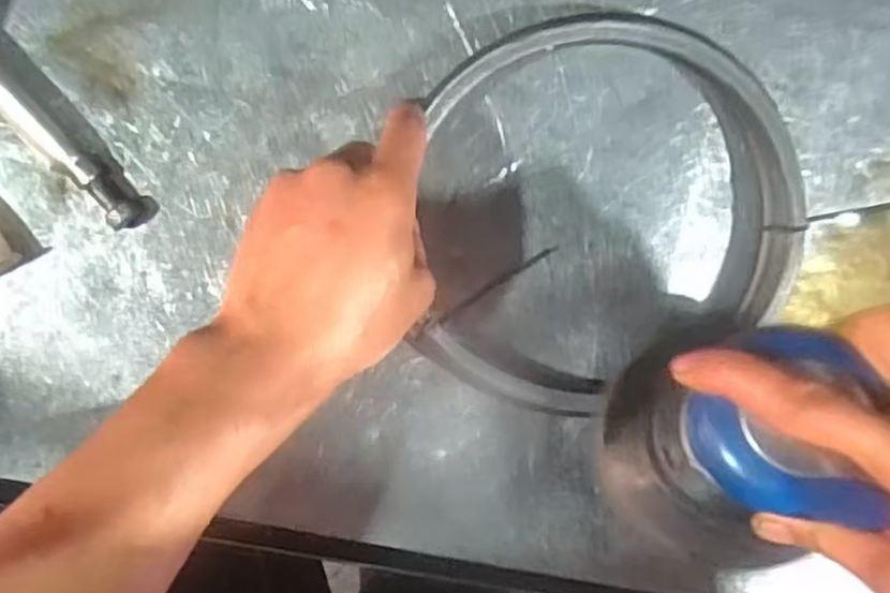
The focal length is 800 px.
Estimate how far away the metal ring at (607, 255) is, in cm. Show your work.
Opposite edges: (591, 11), (591, 415)
Actual size ≈ 20.2 cm
Size in pixels = 415 − 11 = 404 px
Distance from the camera = focal length × actual size ÷ size in pixels = 800 × 20.2 ÷ 404 = 40.0 cm
